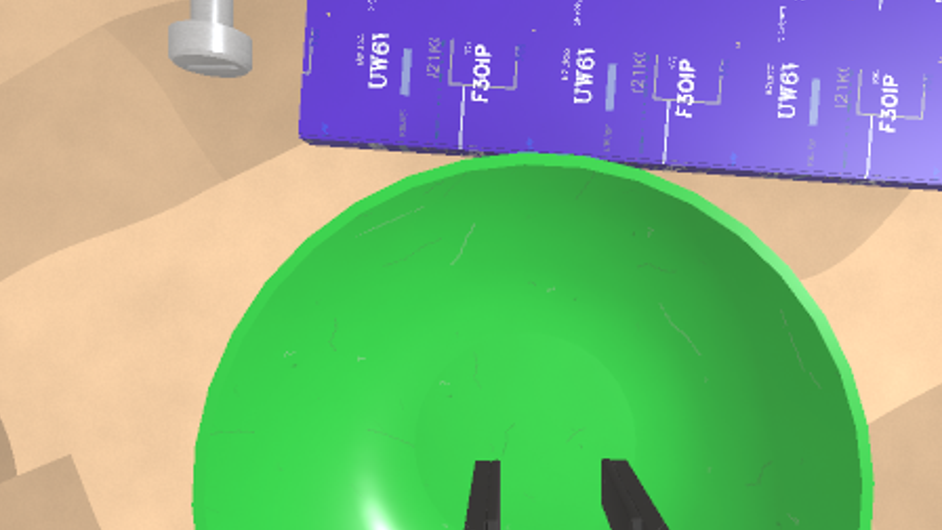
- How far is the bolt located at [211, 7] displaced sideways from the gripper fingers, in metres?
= left by 0.097
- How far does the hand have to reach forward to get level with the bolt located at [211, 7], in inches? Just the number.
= 1.0
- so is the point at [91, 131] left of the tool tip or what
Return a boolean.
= true
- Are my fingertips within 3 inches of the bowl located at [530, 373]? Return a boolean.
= true
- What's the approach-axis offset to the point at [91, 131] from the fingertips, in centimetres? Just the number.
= 4.0
